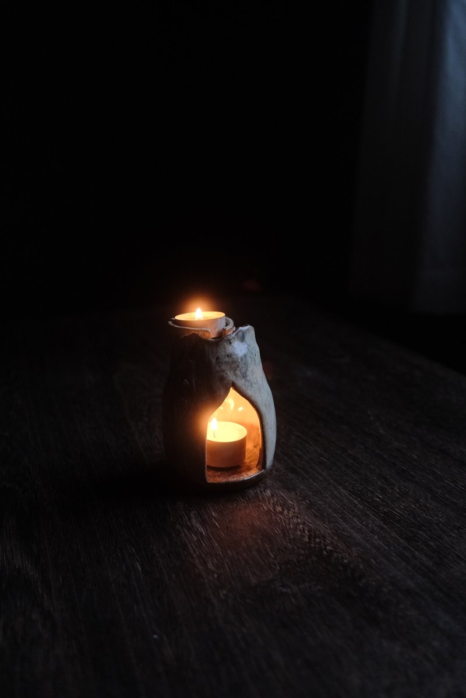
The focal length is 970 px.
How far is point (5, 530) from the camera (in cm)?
72.3
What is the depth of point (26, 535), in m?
0.717
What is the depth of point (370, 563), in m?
0.686
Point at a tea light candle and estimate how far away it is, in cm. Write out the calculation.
Position in the image: (203, 321)
Edges: (175, 317), (224, 323)
Apparent size = √((224 - 175)² + (323 - 317)²) = 49 px
Real size ≈ 3.9 cm
Depth = focal length · real size / apparent size = 970 · 3.9 / 49 = 77.2 cm
